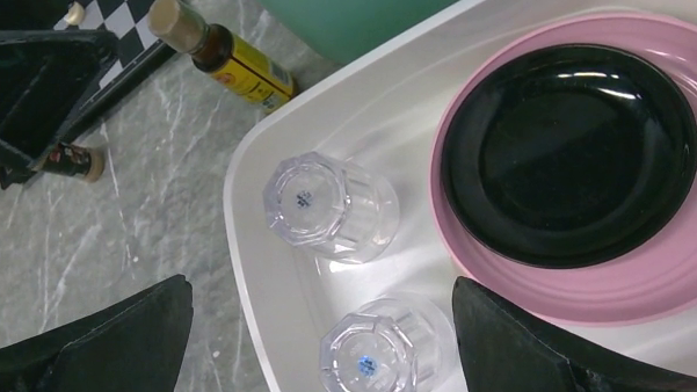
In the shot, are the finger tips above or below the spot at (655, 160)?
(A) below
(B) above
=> (A)
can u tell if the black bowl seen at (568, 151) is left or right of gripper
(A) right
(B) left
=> (A)
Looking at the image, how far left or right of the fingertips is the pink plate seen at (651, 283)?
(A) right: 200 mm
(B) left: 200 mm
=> (A)
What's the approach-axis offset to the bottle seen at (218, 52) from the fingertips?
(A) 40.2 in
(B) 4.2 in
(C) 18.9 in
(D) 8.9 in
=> (D)
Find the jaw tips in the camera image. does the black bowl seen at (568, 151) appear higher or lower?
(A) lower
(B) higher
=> (B)
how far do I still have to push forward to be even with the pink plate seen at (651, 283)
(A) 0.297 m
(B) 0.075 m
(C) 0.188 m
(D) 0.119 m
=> (B)
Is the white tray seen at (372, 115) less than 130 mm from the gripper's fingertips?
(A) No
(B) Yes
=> (A)
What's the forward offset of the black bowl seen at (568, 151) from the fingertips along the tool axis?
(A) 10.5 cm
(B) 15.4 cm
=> (B)
